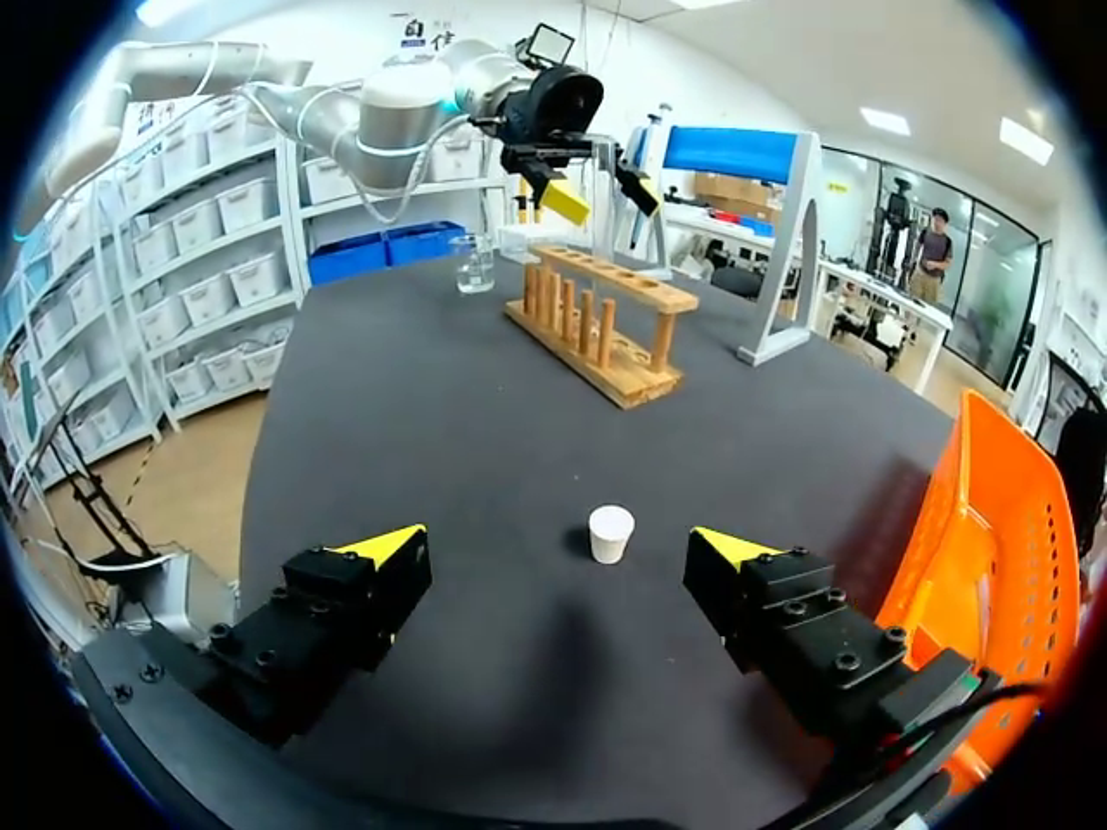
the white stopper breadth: 20 mm
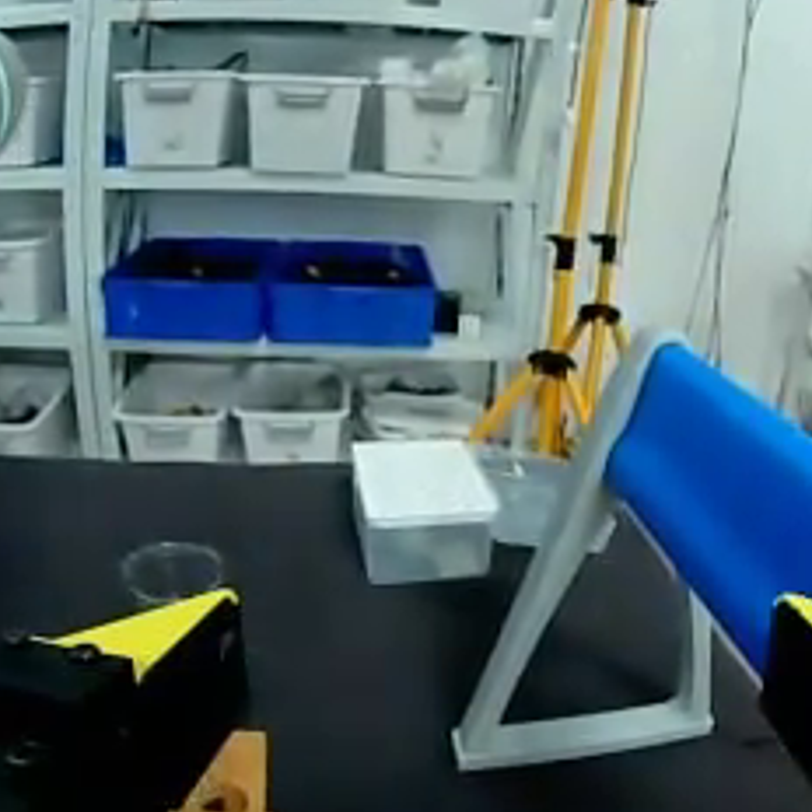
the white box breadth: 113 mm
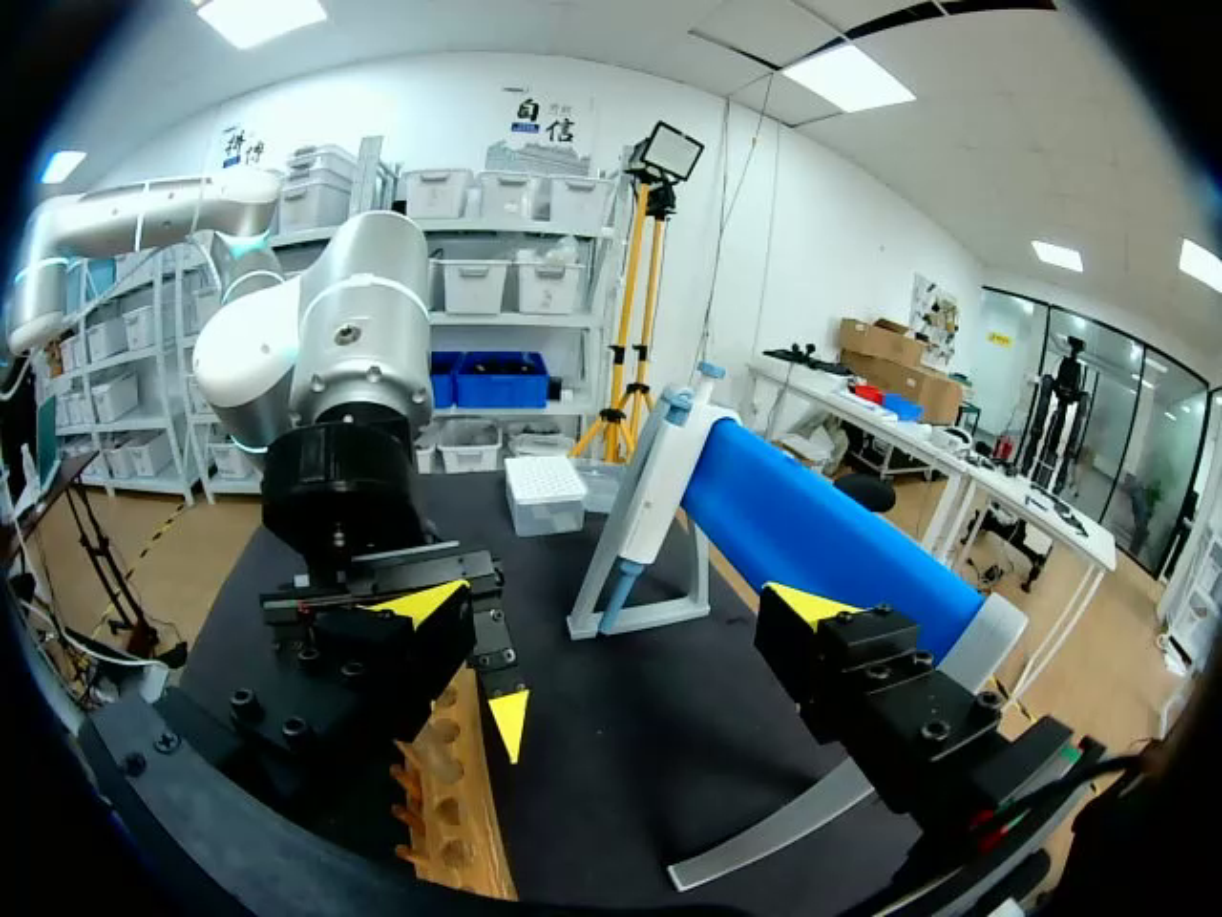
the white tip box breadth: 112 mm
